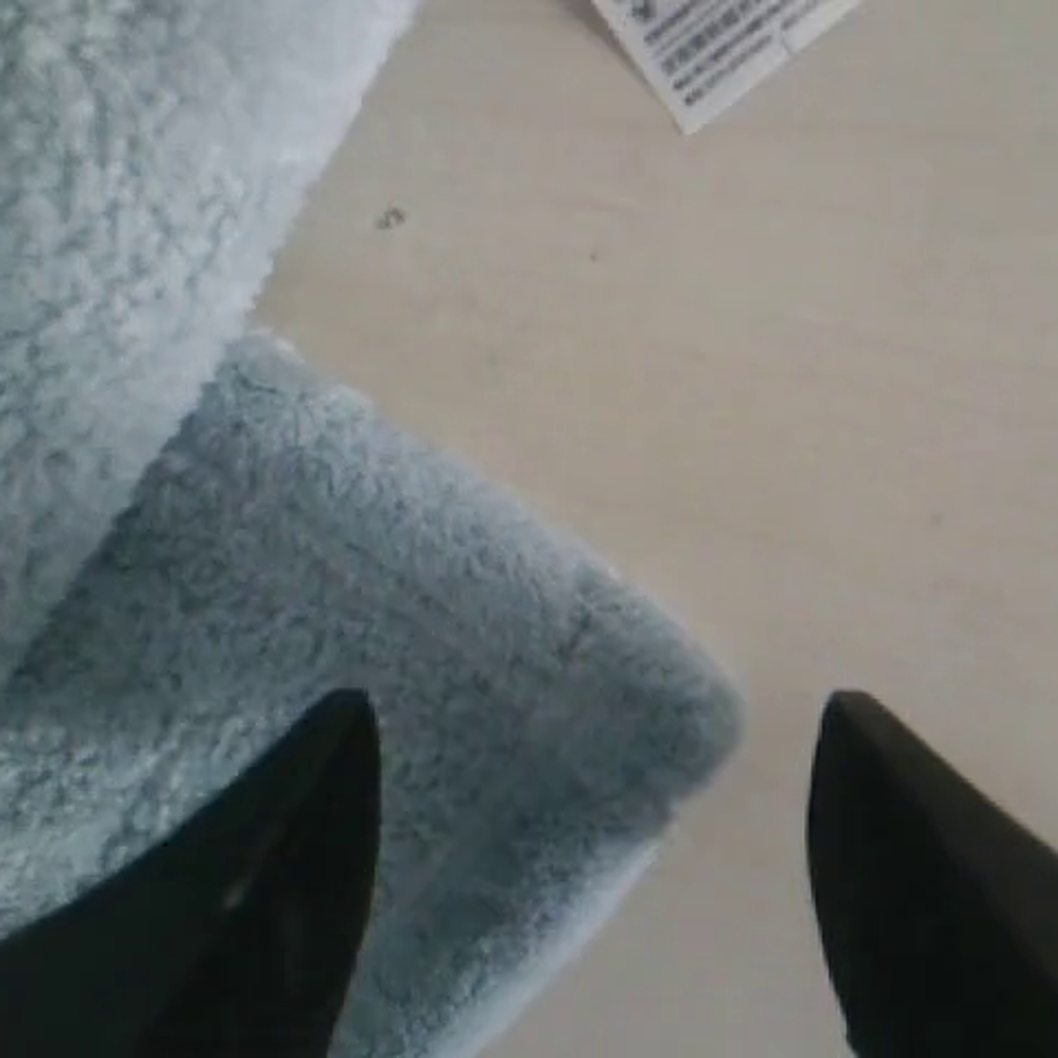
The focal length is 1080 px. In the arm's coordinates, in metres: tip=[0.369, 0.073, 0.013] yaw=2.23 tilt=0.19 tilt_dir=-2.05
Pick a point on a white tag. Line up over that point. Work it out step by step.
White tag: at (728, 47)
Spot straight below the gripper: (607, 721)
Gap right in the image ≈ 0.011 m
Gap up in the image ≈ 0.080 m
Image right, in the arm's axes = (cos(yaw), sin(yaw)) = (cos(2.23), sin(2.23)) = (-0.612, 0.790)
Image up, in the arm's axes = (-sin(yaw), cos(yaw)) = (-0.790, -0.612)
Move = gap right · image right + gap up · image up = 0.011 · (-0.612, 0.790) + 0.080 · (-0.790, -0.612) = (-0.070, -0.040) m
Target = tip + move = (0.369, 0.073) + (-0.070, -0.040) = (0.299, 0.033) m
Distance to move = √((-0.070)² + (-0.040)²) = 0.081 m
Lined up already (within 0.02 m)? 0.081 ≥ 0.02, so no
